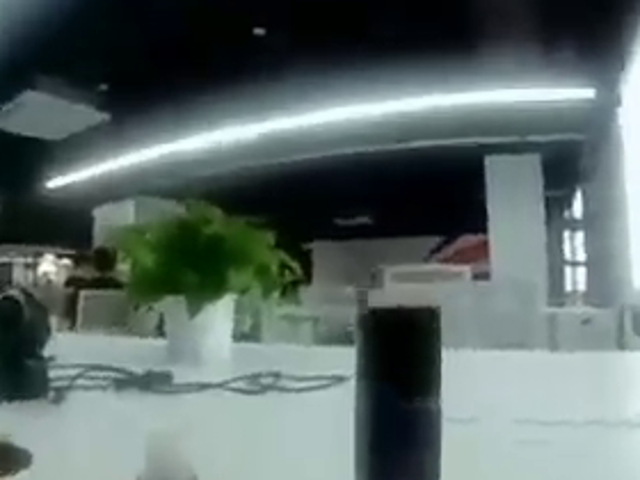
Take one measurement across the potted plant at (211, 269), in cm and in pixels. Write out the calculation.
Actual size ≈ 26.3 cm
Edge pixels: (158, 306), (270, 230)
Apparent size = √((270 - 158)² + (306 - 230)²) = 135 px
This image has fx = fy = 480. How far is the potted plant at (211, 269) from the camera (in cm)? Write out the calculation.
Distance = focal length × actual size / apparent size = 480 × 26.3 / 135 = 93.5 cm
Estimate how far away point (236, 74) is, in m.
3.229
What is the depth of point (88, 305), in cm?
307.7
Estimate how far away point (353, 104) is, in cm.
362.8
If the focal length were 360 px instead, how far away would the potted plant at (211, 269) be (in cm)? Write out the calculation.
Distance = focal length × actual size / apparent size = 360 × 26.3 / 135 = 70.1 cm
